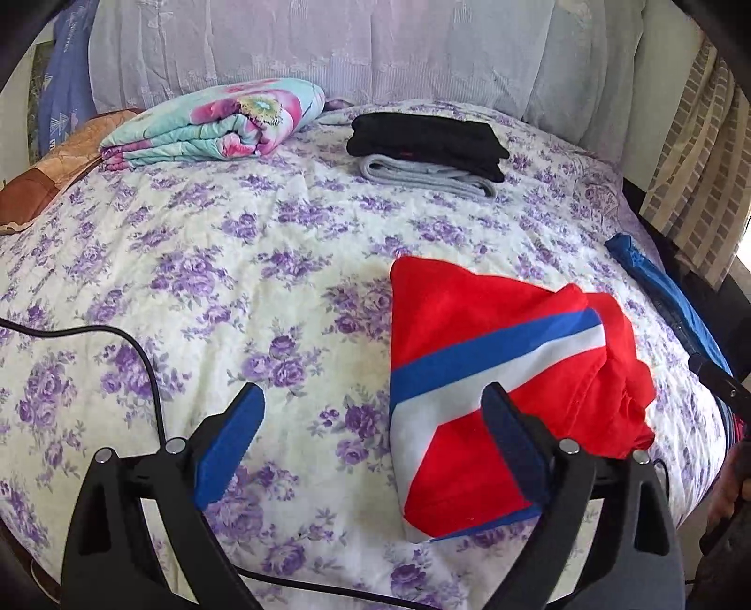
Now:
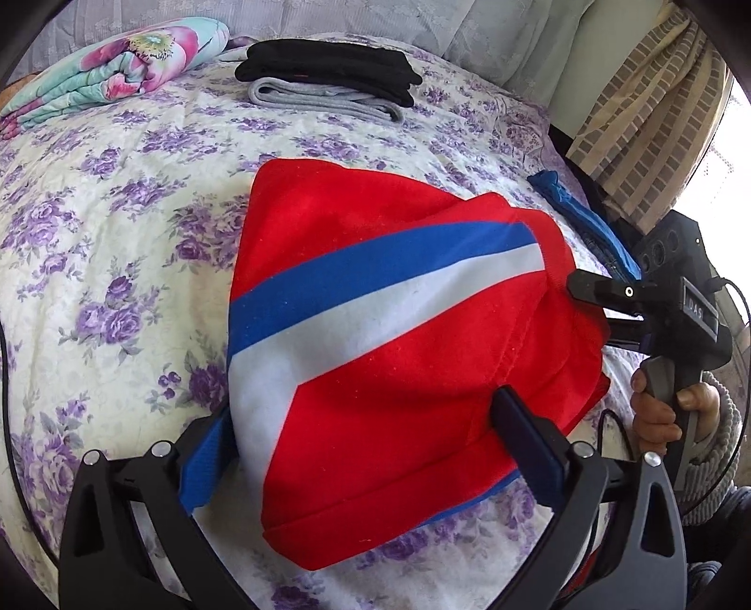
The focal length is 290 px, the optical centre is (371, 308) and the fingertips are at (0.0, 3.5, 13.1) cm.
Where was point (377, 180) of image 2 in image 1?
[493, 283]
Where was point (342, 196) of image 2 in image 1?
[469, 295]
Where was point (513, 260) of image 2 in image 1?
[582, 340]
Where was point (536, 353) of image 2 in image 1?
[594, 405]
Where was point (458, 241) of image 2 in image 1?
[546, 329]
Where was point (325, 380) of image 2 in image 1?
[457, 422]
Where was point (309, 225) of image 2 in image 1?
[447, 317]
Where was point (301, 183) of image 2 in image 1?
[438, 283]
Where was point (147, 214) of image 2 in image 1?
[301, 286]
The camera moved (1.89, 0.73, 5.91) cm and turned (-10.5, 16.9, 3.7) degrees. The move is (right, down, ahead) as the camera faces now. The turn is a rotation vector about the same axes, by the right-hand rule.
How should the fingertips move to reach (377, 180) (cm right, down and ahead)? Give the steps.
Same point in image 1: (493, 283)
Lens distortion: too large to triangulate
Depth ≈ 13.3 cm
Right of the camera ≈ 0.3 cm
Down from the camera ≈ -6.3 cm
Offset = (right, down, depth) - fingertips = (0.3, -6.3, 13.3) - (0.0, 3.5, 13.1) = (0.3, -9.8, 0.2) cm
Would the fingertips close on that exact spot? no
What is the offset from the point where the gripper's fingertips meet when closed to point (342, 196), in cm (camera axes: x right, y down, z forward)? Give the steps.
Same point in image 1: (469, 295)
Lens distortion: too large to triangulate
Depth ≈ 12.4 cm
Right of the camera ≈ -1.3 cm
Down from the camera ≈ -5.1 cm
Offset = (right, down, depth) - fingertips = (-1.3, -5.1, 12.4) - (0.0, 3.5, 13.1) = (-1.3, -8.6, -0.7) cm
Would the fingertips close on that exact spot? no
